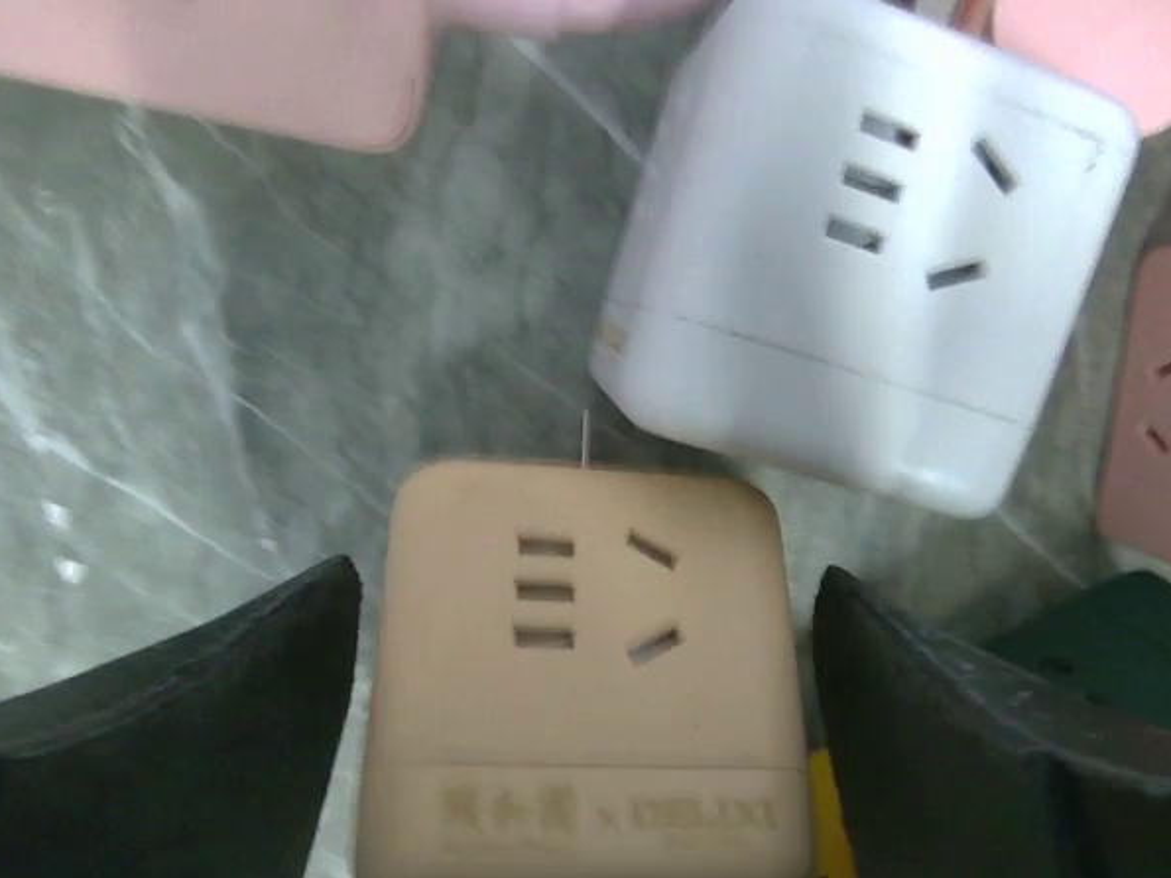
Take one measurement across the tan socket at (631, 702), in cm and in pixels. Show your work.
Physical span ≈ 5.3 cm
Edges: (375, 685), (799, 714)
Span in the image = √((799 − 375)² + (714 − 685)²) = 425 px
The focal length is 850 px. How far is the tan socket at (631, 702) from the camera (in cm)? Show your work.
Depth = focal length × physical span ÷ span in the image = 850 × 5.3 ÷ 425 = 10.6 cm
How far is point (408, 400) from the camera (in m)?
0.156
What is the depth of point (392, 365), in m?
0.154
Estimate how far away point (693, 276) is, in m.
0.102
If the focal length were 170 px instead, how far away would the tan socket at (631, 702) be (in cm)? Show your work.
Depth = focal length × physical span ÷ span in the image = 170 × 5.3 ÷ 425 = 2.1 cm
